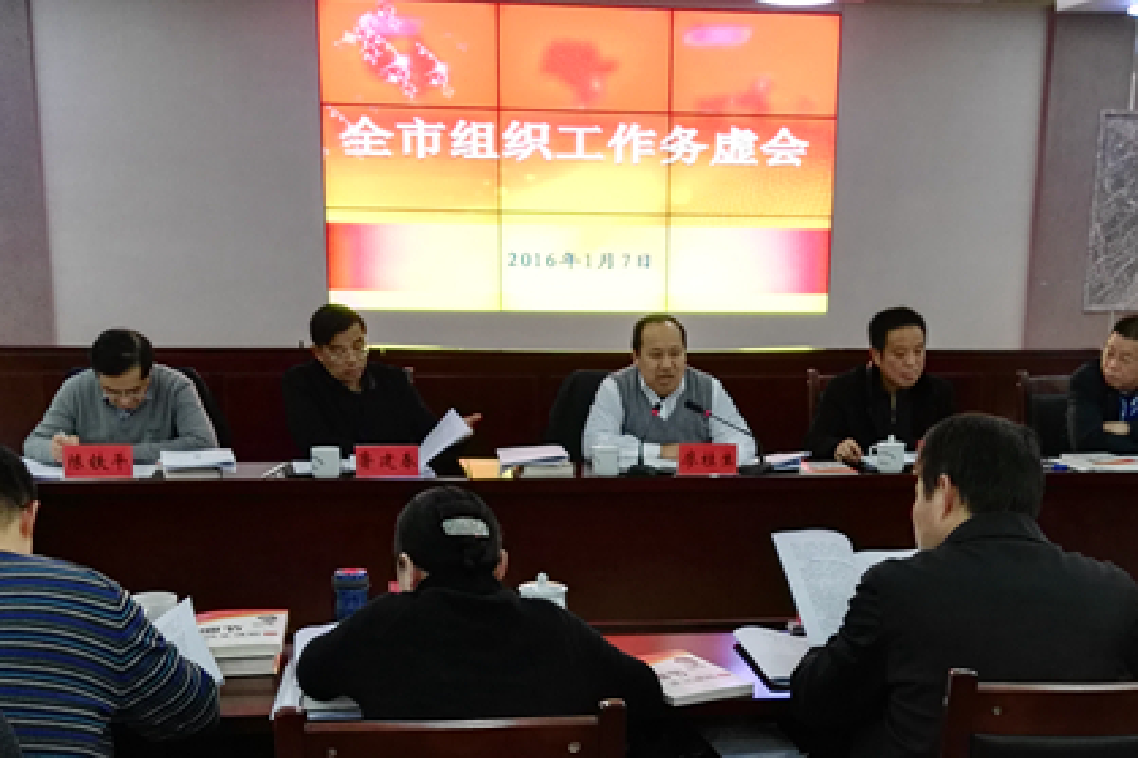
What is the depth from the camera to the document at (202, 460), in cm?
470.2
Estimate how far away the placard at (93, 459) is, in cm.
473.3
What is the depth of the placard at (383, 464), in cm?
464.4
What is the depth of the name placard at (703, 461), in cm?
481.8
